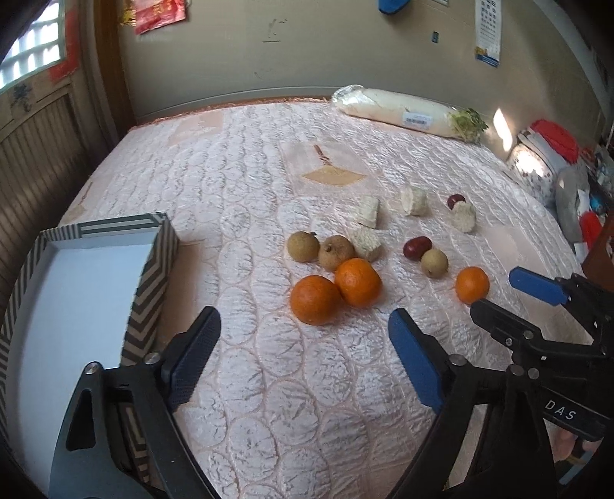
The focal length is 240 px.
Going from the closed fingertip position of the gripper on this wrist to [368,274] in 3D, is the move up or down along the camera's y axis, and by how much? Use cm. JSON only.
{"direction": "up", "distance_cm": 2.0}

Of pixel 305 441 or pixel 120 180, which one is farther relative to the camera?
pixel 120 180

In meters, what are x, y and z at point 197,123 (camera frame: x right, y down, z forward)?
(-0.211, -0.254, 0.387)

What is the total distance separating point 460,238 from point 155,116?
843 millimetres

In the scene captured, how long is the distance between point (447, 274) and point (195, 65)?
781 millimetres

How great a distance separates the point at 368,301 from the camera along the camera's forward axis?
0.485ft

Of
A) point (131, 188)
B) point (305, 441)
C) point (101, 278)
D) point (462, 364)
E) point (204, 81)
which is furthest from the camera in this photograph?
point (204, 81)

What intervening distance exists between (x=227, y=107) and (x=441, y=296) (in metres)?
0.53

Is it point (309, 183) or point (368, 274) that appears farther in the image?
point (309, 183)

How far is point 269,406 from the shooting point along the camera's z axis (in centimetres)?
11.9

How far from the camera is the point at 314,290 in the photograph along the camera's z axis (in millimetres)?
139

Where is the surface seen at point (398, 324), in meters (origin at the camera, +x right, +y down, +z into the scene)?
(0.043, 0.033, 0.099)

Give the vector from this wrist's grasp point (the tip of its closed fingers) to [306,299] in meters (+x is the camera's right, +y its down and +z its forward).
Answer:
(0.002, -0.006, 0.007)

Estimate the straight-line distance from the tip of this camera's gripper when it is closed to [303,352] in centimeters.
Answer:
3.4

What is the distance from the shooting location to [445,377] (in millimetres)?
61

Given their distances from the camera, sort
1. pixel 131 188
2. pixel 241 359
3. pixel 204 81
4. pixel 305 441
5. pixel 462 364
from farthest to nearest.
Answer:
1. pixel 204 81
2. pixel 131 188
3. pixel 241 359
4. pixel 305 441
5. pixel 462 364

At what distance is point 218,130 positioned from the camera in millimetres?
358

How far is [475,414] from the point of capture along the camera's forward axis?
10.6cm

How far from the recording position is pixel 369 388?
0.420ft

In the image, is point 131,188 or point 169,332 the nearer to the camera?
point 169,332

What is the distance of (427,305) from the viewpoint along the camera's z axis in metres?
0.17

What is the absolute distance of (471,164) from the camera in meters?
0.32

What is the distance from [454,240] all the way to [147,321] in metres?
0.28

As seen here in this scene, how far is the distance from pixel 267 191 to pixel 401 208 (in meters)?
0.14

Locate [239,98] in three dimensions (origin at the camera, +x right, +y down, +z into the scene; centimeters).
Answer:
(-19.9, -46.9, 59.9)

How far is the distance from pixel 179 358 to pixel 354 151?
1.075 ft

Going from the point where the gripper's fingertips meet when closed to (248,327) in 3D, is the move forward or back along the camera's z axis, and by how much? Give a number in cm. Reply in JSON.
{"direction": "forward", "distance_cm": 2.2}
